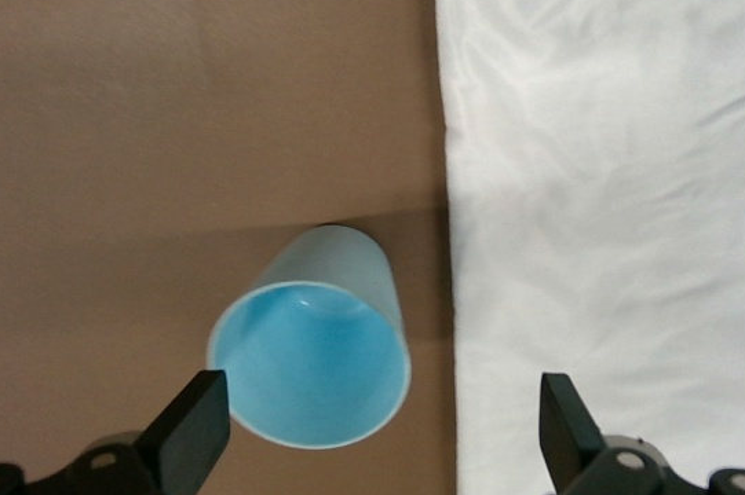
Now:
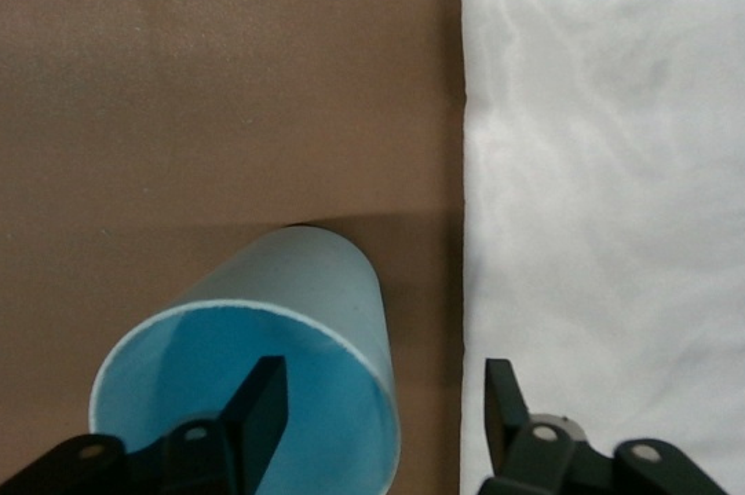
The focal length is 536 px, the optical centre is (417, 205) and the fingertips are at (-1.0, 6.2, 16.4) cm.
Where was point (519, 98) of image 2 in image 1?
[484, 129]
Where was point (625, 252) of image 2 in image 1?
[570, 234]
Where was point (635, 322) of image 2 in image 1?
[581, 285]
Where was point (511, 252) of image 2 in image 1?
[485, 238]
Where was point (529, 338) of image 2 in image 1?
[502, 300]
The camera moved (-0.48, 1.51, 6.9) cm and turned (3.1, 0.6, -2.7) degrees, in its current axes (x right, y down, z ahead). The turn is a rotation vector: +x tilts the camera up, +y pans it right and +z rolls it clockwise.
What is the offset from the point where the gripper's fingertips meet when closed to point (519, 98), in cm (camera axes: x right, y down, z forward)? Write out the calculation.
Same point in image 1: (484, 129)
Lens distortion: small
Corrected for the turn = (484, 129) rotated by (-3.1, -0.6, 2.7) degrees = (481, 162)
Parallax in y = 162 - 98 = 64 px
Pixels from centre = 162 - 205 = -43 px
Depth = (focal length × move down - pixels from centre × move ahead) / parallax = (536 × 1.51 - (-43) × 6.9) / 64 = (809.36 - (-296.7)) / 64 = 1106.06 / 64 = 17.3 cm
Right of the camera = (x - centre x) × depth / focal length = (519 - 417) × 17.3 / 536 = 3.3 cm
Down from the camera = (y - centre y) × depth / focal length = (98 - 205) × 17.3 / 536 = -3.5 cm
Offset = (right, down, depth) - fingertips = (3.3, -3.5, 17.3) - (-1.0, 6.2, 16.4) = (4.3, -9.7, 0.9) cm
Between the fingers? no
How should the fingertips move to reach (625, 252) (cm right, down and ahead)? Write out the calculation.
Same point in image 1: (570, 234)
Lens distortion: small
Corrected for the turn = (570, 234) rotated by (-3.1, -0.6, 2.7) degrees = (562, 270)
Parallax in x = 562 - 625 = -63 px
Pixels from centre = 562 - 417 = 145 px
Depth = (focal length × move right - pixels from centre × move ahead) / parallax = (536 × (-0.48) - 145 × 6.9) / (-63) = (-257.28 - 1000.5) / (-63) = -1257.78 / (-63) = 20.0 cm
Right of the camera = (x - centre x) × depth / focal length = (625 - 417) × 20.0 / 536 = 7.8 cm
Down from the camera = (y - centre y) × depth / focal length = (252 - 205) × 20.0 / 536 = 1.8 cm
Offset = (right, down, depth) - fingertips = (7.8, 1.8, 20.0) - (-1.0, 6.2, 16.4) = (8.8, -4.4, 3.6) cm
Between the fingers? no
